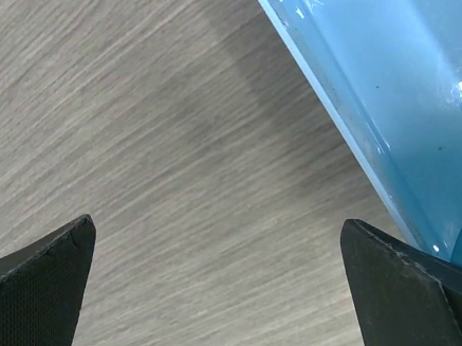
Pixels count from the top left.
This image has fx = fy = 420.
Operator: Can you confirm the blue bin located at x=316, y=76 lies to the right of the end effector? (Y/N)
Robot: Y
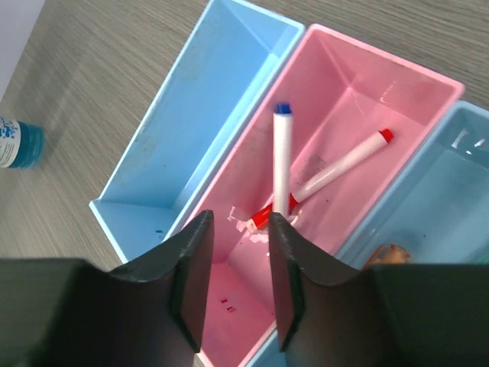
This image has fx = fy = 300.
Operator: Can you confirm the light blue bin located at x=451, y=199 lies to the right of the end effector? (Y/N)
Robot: Y
